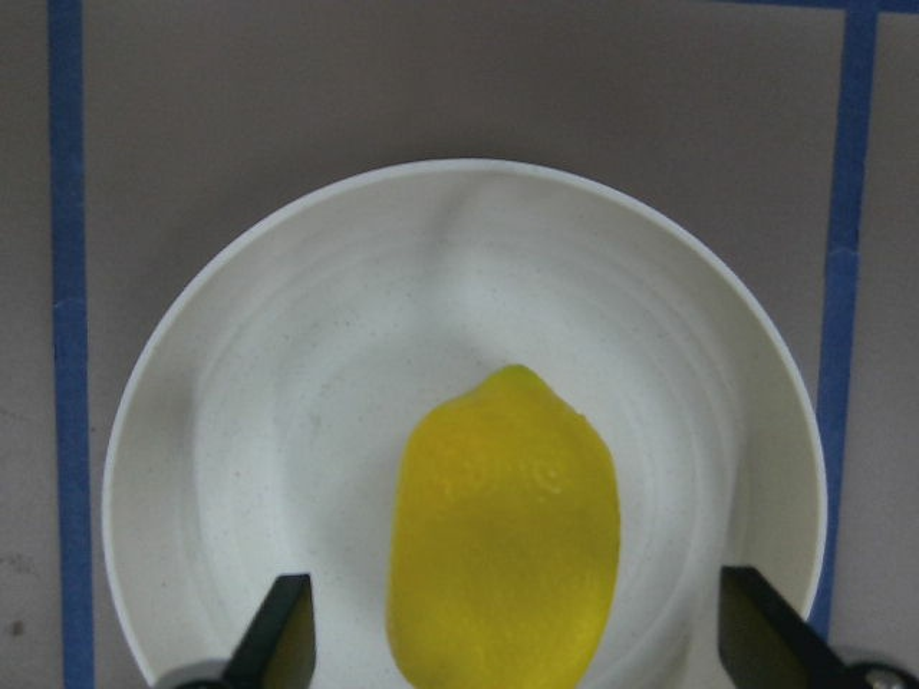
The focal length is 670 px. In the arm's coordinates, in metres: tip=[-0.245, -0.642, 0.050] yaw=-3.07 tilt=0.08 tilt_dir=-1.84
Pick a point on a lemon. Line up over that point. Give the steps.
Lemon: at (506, 530)
Spot straight below the gripper: (511, 584)
Gap right in the picture ≈ -0.002 m
Gap up in the picture ≈ 0.017 m
Picture right, in the arm's axes = (cos(yaw), sin(yaw)) = (cos(-3.07), sin(-3.07)) = (-0.997, -0.072)
Picture up, in the arm's axes = (-sin(yaw), cos(yaw)) = (0.072, -0.997)
Move = gap right · picture right + gap up · picture up = -0.002 · (-0.997, -0.072) + 0.017 · (0.072, -0.997) = (0.003, -0.017) m
New position = tip + move = (-0.245, -0.642) + (0.003, -0.017) = (-0.242, -0.659) m
Length of the move = √(0.003² + (-0.017)²) = 0.017 m
Lined up already (within 0.02 m)? 0.017 < 0.02, so yes
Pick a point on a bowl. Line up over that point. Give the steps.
Bowl: at (375, 297)
Spot straight below the gripper: (511, 584)
Gap right in the picture ≈ -0.034 m
Gap up in the picture ≈ 0.071 m
Picture right, in the arm's axes = (cos(yaw), sin(yaw)) = (cos(-3.07), sin(-3.07)) = (-0.997, -0.072)
Picture up, in the arm's axes = (-sin(yaw), cos(yaw)) = (0.072, -0.997)
Move = gap right · picture right + gap up · picture up = -0.034 · (-0.997, -0.072) + 0.071 · (0.072, -0.997) = (0.039, -0.068) m
New position = tip + move = (-0.245, -0.642) + (0.039, -0.068) = (-0.206, -0.710) m
Length of the move = √(0.039² + (-0.068)²) = 0.078 m
Lined up already (within 0.02 m)? 0.078 ≥ 0.02, so no
